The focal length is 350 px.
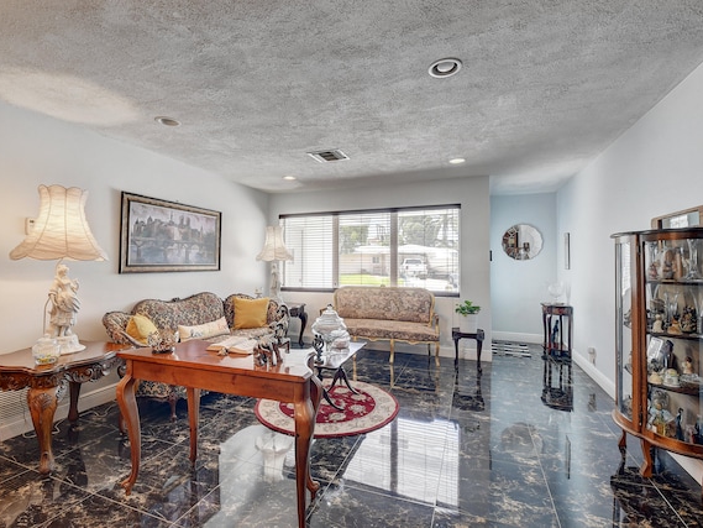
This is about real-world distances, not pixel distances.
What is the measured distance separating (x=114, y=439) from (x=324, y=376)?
2.11 metres

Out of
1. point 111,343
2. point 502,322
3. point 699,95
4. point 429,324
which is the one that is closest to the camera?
point 699,95

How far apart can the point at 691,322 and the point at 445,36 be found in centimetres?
225

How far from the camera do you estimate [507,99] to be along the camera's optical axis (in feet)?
8.77

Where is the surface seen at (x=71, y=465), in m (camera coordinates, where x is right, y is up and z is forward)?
(-1.89, -1.36, 2.27)

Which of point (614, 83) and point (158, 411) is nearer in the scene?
point (614, 83)

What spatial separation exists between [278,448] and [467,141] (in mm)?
3319

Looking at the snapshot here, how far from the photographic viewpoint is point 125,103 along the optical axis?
2.65 m

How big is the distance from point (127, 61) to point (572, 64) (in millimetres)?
2762

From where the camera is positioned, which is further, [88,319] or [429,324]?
[429,324]

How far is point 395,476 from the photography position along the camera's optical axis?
2225 mm

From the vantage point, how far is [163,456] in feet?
7.85

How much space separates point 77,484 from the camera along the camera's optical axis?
2.08 meters

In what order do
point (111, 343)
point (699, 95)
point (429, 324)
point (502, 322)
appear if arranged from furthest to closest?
point (502, 322), point (429, 324), point (111, 343), point (699, 95)

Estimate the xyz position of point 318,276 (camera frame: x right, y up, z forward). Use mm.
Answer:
(-594, -217, 6023)

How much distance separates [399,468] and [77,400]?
108 inches

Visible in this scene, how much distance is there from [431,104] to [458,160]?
5.43 feet

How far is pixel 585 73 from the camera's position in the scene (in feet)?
7.59

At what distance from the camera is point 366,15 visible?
1715mm

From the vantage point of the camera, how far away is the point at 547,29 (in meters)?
1.85

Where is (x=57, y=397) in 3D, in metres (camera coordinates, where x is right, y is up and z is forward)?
(-1.98, -0.90, 2.26)

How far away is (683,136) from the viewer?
243cm

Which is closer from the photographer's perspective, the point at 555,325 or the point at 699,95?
the point at 699,95
